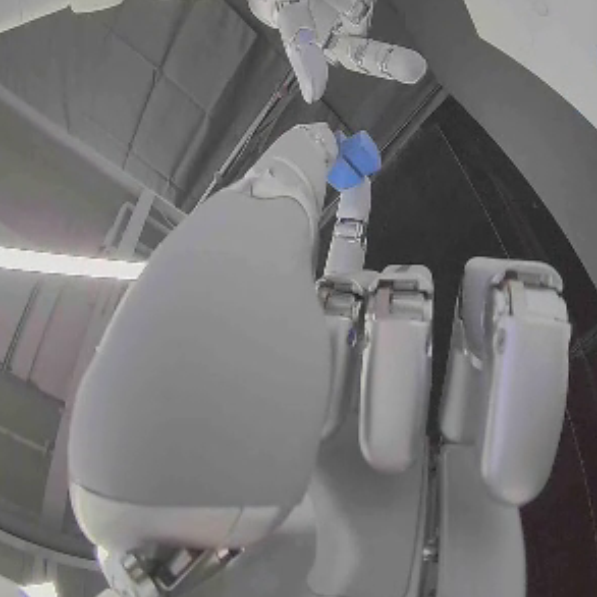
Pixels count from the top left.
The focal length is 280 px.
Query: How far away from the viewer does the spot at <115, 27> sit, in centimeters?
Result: Around 65 cm.
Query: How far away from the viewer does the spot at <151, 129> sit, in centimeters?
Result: I'd estimate 96 cm.
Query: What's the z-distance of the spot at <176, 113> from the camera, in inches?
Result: Somewhere near 36 in.
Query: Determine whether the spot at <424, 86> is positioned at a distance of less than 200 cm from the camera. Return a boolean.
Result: True
